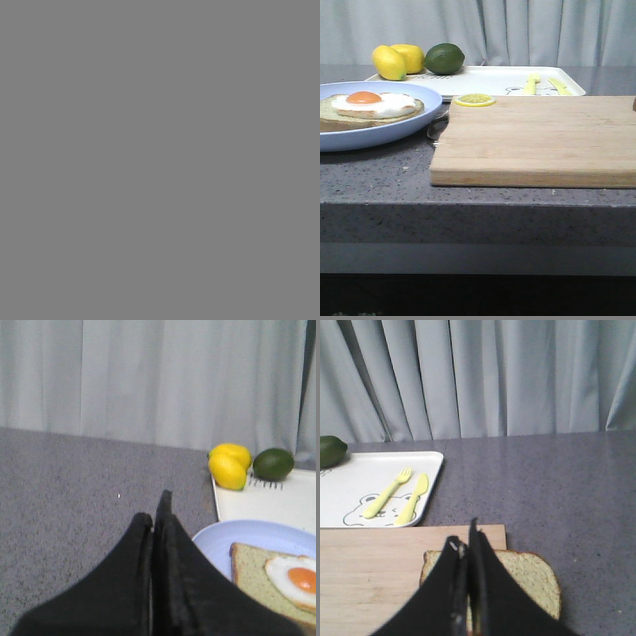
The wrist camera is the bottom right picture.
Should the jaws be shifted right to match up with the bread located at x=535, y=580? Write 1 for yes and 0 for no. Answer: 1
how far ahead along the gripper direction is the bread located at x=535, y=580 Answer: roughly 17.4 cm
